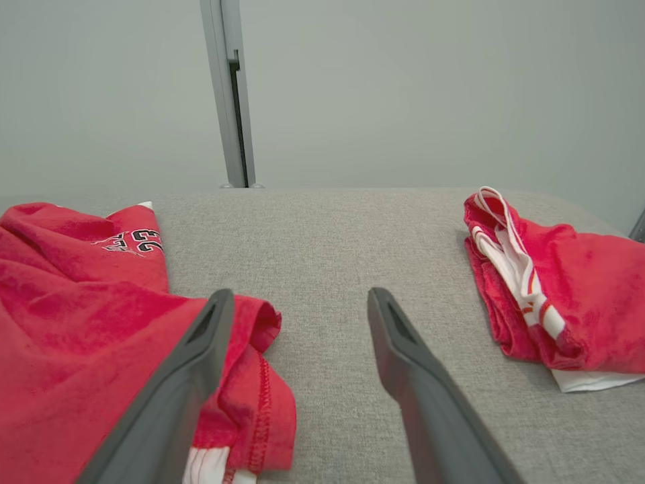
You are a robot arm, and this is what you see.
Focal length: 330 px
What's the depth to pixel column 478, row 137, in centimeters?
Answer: About 72 cm
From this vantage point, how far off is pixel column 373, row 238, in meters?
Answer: About 0.31 m
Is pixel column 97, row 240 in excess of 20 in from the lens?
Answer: No
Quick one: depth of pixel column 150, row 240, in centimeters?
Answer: About 26 cm
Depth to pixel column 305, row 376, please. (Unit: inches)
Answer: About 7 in
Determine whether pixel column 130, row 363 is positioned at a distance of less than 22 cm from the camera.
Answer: Yes
